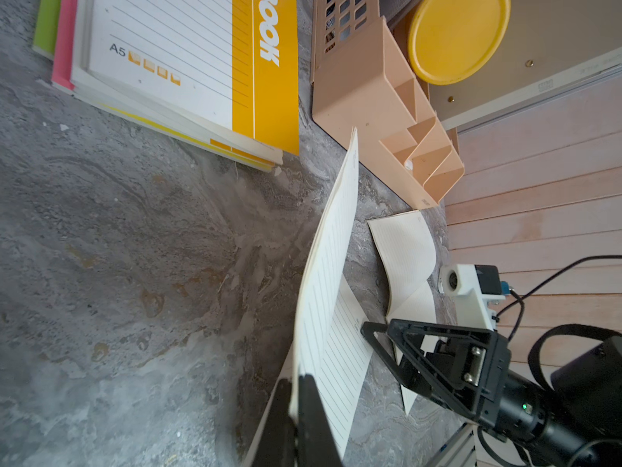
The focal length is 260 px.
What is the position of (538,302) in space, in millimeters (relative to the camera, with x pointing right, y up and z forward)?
(507, -144, 614)

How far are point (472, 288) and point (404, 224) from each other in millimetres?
189

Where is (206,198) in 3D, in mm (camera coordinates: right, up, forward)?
(-79, 24, 192)

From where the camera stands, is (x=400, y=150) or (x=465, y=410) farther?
(x=400, y=150)

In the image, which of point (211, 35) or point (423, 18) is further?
point (423, 18)

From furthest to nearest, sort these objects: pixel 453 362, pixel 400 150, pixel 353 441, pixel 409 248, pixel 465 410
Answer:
pixel 409 248 > pixel 400 150 > pixel 353 441 > pixel 453 362 > pixel 465 410

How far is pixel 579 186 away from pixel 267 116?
2.460ft

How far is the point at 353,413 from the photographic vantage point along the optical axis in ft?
0.932

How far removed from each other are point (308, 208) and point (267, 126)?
0.103 m

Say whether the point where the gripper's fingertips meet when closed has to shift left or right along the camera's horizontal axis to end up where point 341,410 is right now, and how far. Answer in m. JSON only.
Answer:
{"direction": "right", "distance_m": 0.036}

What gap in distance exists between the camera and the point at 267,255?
22.9cm

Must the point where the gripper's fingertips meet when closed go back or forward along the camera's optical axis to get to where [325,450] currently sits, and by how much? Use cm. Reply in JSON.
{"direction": "back", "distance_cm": 3.3}

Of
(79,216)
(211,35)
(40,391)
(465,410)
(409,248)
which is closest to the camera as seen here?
(40,391)

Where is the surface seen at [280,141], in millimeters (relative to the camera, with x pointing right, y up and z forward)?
(-24, 67, 204)

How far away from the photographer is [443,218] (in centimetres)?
70.9

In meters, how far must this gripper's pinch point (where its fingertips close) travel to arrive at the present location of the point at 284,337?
0.140

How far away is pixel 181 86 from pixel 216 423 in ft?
0.668

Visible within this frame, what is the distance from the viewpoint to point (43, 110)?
129 mm

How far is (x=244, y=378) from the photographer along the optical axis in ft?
0.631

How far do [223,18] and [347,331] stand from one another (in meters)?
0.292

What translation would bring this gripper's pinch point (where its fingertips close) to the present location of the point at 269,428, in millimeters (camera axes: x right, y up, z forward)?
(-6, 4, -26)

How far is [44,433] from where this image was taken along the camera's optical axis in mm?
111

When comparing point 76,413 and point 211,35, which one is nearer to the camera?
point 76,413

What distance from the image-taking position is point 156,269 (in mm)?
158

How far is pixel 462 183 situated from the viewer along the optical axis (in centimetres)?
76.8

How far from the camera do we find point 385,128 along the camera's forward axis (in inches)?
12.45

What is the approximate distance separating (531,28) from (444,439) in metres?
0.598
